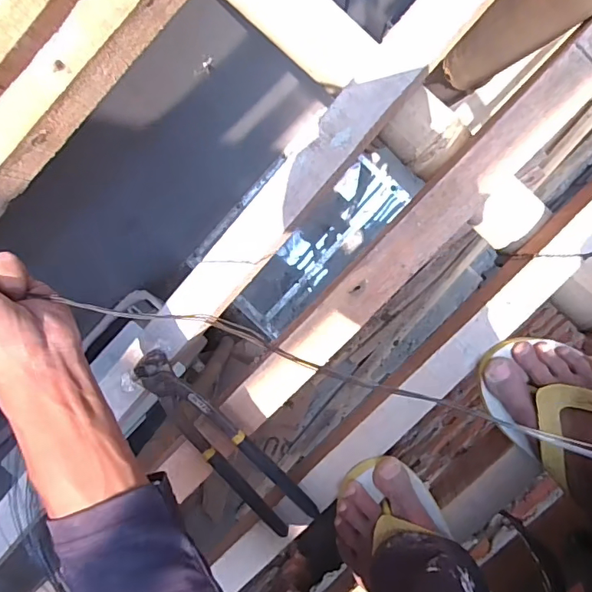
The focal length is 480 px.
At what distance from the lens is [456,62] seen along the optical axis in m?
0.666

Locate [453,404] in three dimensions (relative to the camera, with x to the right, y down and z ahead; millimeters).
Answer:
(147, 101, 448)

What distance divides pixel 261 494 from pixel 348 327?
182 mm

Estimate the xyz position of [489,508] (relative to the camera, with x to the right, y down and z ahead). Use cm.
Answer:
(18.2, 20.0, 45.2)

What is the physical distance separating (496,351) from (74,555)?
0.356 m

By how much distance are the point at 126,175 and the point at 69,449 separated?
115.6cm

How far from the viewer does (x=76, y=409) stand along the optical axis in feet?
0.910

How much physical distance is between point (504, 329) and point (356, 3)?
147.6 centimetres

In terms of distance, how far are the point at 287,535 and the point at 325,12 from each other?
515 millimetres

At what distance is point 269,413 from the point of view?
0.457 metres

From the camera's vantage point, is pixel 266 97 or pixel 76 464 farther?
pixel 266 97

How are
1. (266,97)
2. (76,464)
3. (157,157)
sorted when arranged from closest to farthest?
(76,464) → (157,157) → (266,97)

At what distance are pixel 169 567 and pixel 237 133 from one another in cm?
145.6

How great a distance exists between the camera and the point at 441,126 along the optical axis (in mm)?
463

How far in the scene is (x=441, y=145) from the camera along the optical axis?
46.4cm

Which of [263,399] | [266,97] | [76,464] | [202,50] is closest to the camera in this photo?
[76,464]

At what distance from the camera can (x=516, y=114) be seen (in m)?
0.409

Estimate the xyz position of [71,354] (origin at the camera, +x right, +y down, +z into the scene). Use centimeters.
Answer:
(-13.4, 3.5, 28.7)

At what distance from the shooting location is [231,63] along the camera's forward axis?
142.6 cm

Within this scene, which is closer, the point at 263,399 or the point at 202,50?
the point at 263,399

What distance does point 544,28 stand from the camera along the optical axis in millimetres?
445

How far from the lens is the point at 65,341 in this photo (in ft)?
0.940

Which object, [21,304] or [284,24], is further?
[284,24]
